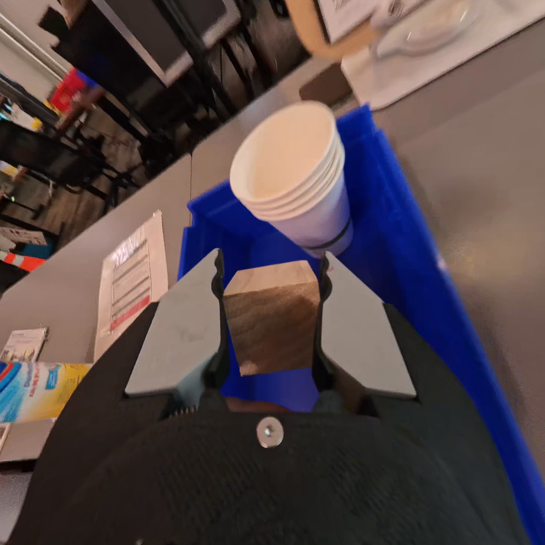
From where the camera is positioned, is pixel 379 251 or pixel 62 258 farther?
pixel 62 258

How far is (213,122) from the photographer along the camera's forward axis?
2.017 metres

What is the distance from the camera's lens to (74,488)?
0.044 metres

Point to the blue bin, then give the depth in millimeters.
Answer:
(413, 265), 167 millimeters

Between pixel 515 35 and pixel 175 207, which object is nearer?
pixel 515 35

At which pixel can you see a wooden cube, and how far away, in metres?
(271, 318), 0.114 metres

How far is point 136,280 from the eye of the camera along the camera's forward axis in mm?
471

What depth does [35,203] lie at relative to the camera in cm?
461.9

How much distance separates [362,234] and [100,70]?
2031 millimetres

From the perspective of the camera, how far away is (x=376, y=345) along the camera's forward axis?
0.074m

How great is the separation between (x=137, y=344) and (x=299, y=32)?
299 millimetres

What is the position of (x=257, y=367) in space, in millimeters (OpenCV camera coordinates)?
(-8, 52, 124)

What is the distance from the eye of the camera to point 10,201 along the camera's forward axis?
3.118 m

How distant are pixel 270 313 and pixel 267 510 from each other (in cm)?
7.7

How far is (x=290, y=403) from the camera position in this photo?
235mm

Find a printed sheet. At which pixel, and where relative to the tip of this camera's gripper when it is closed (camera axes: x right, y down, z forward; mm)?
[132, 280], offset (-292, 31, 326)

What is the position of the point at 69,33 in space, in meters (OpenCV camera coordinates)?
(-1.082, -1.273, 1.219)

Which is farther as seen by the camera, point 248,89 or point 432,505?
point 248,89

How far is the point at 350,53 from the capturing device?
8.96 inches

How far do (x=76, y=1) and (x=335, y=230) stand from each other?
1927 mm
